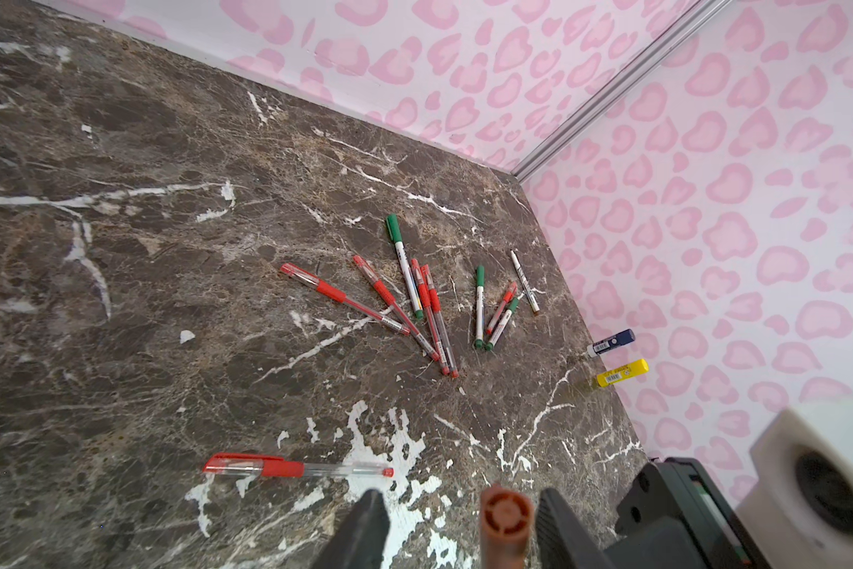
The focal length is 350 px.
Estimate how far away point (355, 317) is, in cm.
37.4
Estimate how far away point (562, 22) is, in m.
0.570
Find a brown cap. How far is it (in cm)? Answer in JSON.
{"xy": [504, 506], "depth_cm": 8.0}
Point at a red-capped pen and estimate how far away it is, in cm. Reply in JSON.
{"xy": [291, 269], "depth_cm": 33.5}
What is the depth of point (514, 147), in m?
0.822
